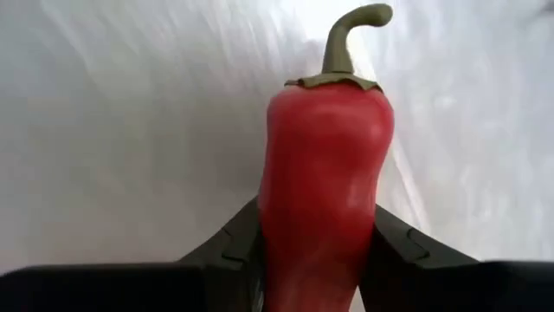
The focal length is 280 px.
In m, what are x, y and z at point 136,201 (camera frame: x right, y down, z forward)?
(-0.070, 0.022, 0.136)

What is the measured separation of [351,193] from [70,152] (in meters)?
0.130

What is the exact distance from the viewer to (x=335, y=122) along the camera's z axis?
2.54 inches

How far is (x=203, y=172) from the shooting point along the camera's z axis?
0.434ft

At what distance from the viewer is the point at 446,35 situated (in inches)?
4.62

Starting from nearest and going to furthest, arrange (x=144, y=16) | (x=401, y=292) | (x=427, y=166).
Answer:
(x=401, y=292) → (x=144, y=16) → (x=427, y=166)

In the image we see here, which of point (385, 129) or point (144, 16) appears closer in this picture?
point (385, 129)

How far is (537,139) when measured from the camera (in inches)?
5.14

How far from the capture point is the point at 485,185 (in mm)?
137

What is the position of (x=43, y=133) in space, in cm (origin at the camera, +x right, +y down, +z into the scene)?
(-10.7, -1.1, 12.6)

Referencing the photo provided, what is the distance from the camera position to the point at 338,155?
6.6cm

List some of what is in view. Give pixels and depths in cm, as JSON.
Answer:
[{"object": "red chili", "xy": [325, 173], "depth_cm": 6.7}]

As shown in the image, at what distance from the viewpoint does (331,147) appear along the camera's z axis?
6.5cm

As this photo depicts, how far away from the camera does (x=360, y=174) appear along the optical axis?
2.65 inches

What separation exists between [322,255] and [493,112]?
11.3 centimetres

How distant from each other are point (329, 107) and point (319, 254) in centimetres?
3.7

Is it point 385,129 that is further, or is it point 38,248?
point 38,248

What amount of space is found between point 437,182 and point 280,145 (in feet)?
0.338
